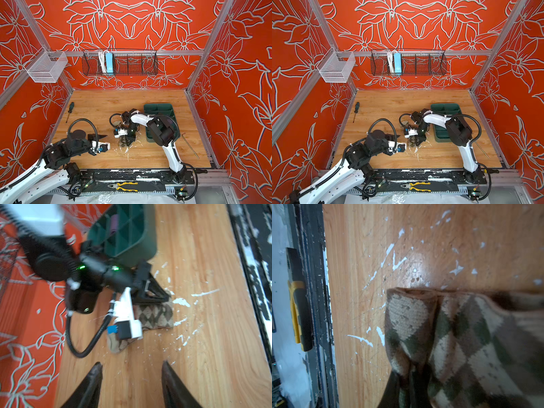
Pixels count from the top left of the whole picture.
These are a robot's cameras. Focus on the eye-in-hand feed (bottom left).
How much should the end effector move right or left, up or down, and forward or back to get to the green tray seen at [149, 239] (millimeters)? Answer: 56 millimetres to the right, 91 millimetres up and 278 millimetres forward
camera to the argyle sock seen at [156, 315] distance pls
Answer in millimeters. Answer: about 280 millimetres
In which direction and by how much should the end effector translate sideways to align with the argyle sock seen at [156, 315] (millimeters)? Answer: 69 millimetres to the right
